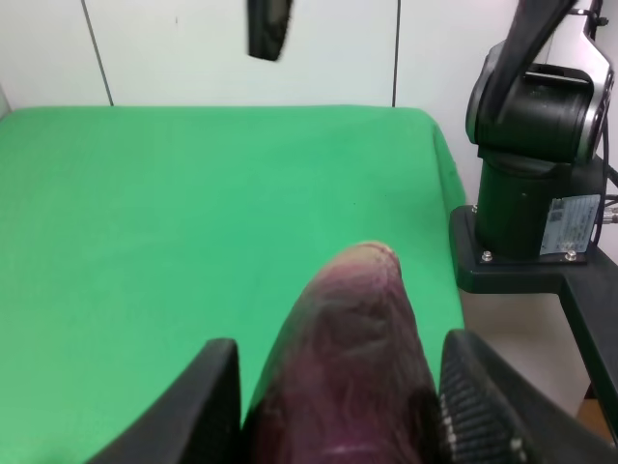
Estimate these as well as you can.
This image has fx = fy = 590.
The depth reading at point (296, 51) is 61 cm.
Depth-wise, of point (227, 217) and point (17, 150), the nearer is point (227, 217).
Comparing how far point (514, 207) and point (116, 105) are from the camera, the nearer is point (514, 207).
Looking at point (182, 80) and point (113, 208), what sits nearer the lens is point (113, 208).
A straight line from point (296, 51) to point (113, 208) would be 25 cm long.
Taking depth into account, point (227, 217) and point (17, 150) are 26 cm apart.
